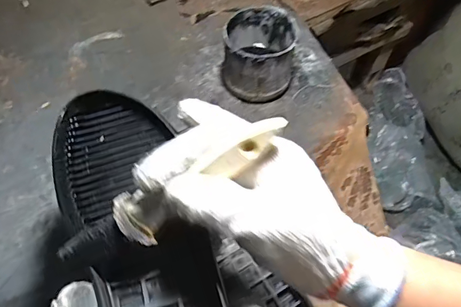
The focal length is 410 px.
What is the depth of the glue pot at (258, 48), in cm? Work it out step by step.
Edges: (258, 6), (258, 102)
Real size ≈ 12.6 cm
Size in pixels = 102 - 6 = 96 px
Depth = focal length × real size / size in pixels = 410 × 12.6 / 96 = 53.8 cm
